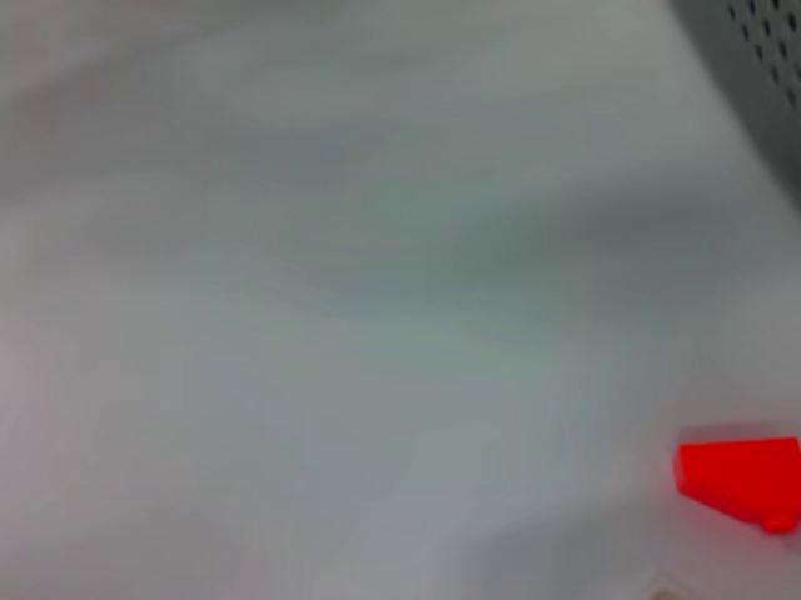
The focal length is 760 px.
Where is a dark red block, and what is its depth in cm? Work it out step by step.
Position in the image: (746, 480)
Endpoints: (737, 441), (737, 518)
Size in pixels = 518 - 441 = 77 px
Real size ≈ 2.1 cm
Depth = focal length · real size / size in pixels = 760 · 2.1 / 77 = 20.7 cm
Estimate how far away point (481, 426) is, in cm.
24.8
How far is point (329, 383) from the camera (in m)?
0.265
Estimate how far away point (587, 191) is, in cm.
28.6
